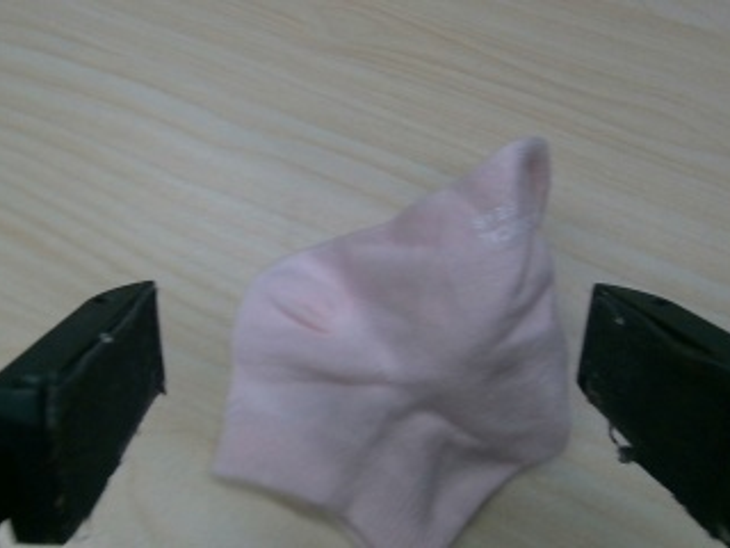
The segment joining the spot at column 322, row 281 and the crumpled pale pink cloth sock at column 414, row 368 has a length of 37 mm.
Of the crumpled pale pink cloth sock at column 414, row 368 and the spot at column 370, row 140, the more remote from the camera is the spot at column 370, row 140.
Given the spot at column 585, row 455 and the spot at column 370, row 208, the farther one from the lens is the spot at column 370, row 208.
